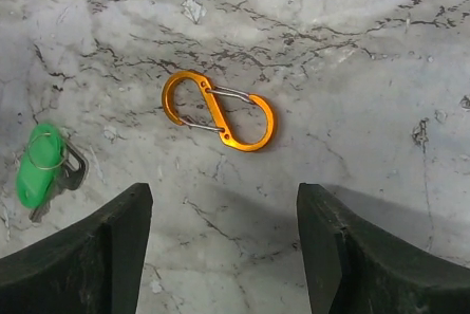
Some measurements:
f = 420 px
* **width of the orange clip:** 19 mm.
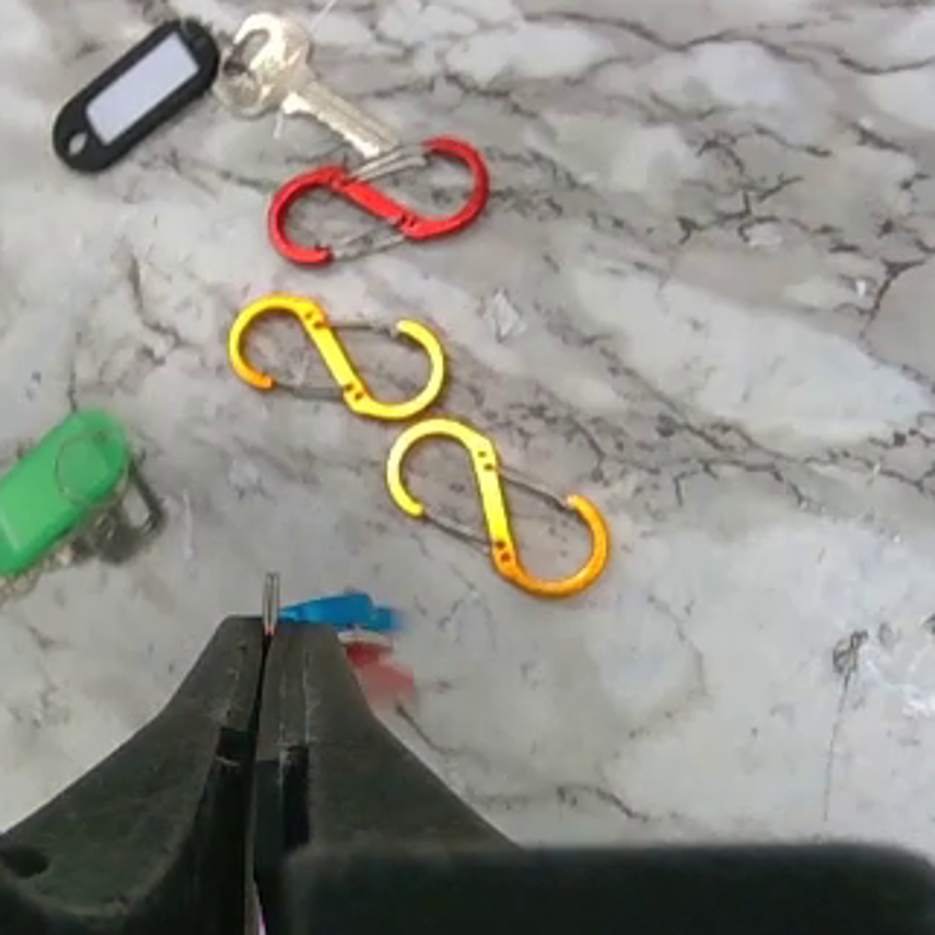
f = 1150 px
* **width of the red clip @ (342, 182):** 20 mm.
